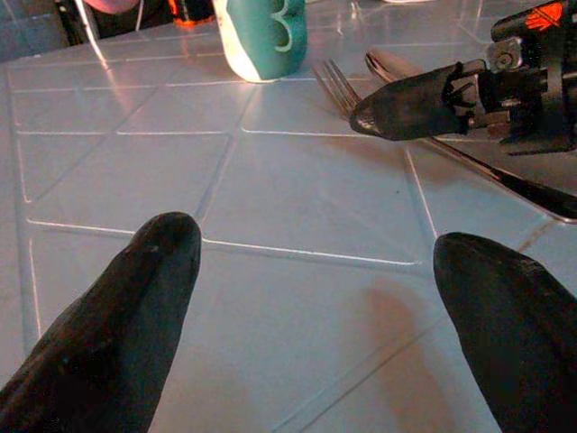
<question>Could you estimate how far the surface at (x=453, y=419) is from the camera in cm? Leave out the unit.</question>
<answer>9.7</answer>
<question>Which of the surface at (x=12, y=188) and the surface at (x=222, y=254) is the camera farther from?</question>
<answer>surface at (x=12, y=188)</answer>
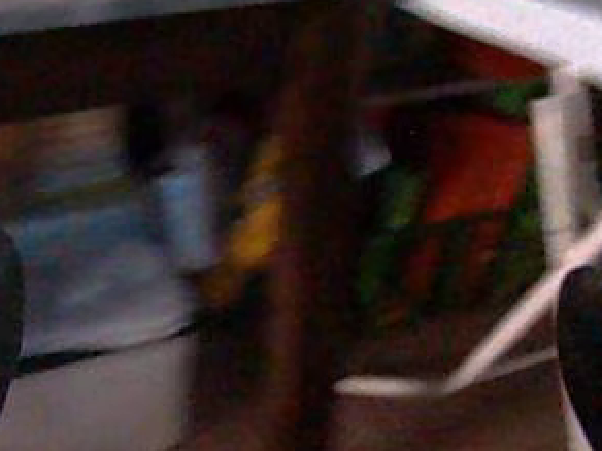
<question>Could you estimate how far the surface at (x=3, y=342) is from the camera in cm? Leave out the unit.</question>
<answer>9.3</answer>
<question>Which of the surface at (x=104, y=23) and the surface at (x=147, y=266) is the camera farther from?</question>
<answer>surface at (x=147, y=266)</answer>
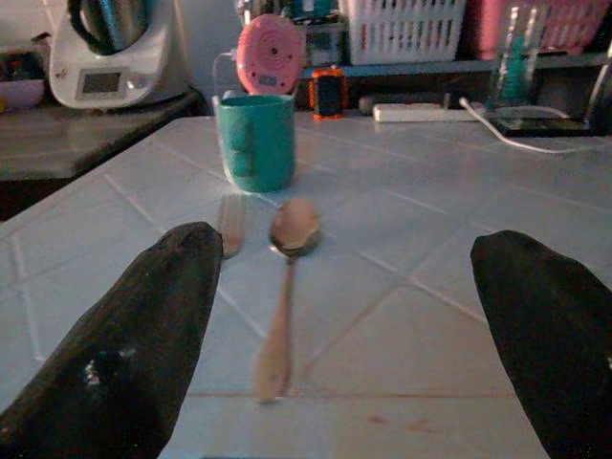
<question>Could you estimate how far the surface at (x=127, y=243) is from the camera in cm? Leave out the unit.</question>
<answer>32.1</answer>
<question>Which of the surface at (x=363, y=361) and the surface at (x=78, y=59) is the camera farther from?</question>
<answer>surface at (x=78, y=59)</answer>
